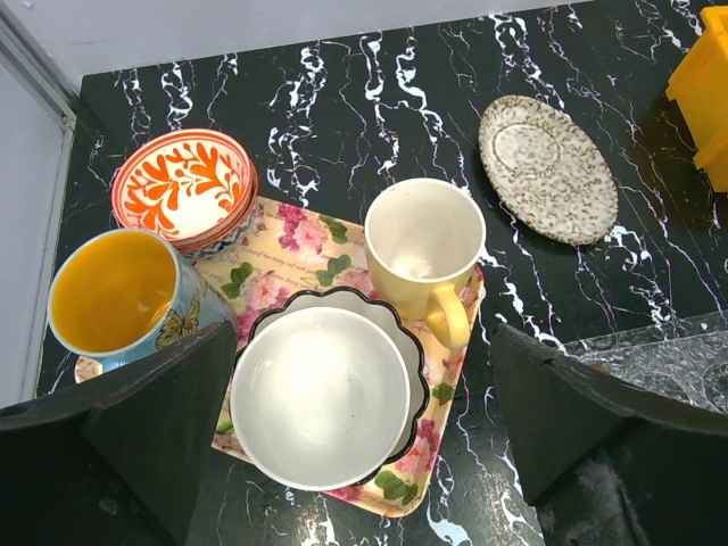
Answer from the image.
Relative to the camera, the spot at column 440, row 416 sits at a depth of 33.3 cm.
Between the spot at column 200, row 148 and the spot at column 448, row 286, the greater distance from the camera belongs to the spot at column 200, row 148.
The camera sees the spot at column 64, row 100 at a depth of 50.7 cm.
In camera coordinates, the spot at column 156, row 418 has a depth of 9.5 cm.
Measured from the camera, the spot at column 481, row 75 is 49.3 cm away.
